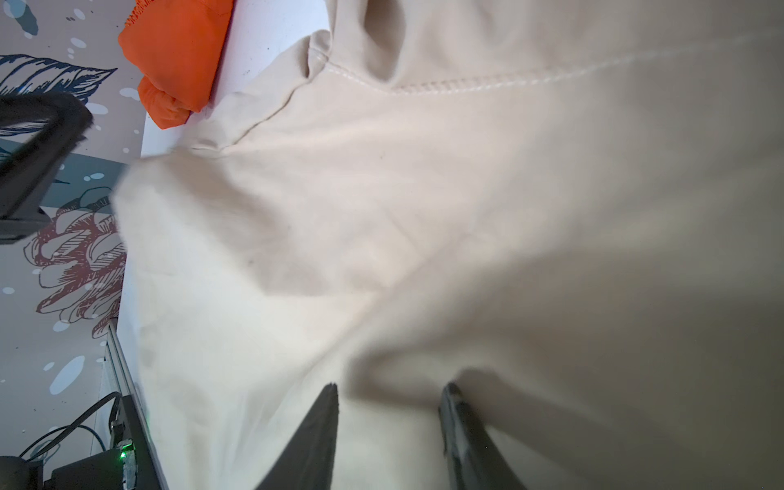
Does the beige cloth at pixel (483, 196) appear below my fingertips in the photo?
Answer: No.
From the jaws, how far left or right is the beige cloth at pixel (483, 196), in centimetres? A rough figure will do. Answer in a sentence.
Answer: In the left-right direction, the beige cloth at pixel (483, 196) is displaced from the claw by 3 centimetres right.
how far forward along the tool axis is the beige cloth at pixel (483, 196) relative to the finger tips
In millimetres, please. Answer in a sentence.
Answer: For the fingertips to be even with the beige cloth at pixel (483, 196), the arm must advance 17 millimetres.
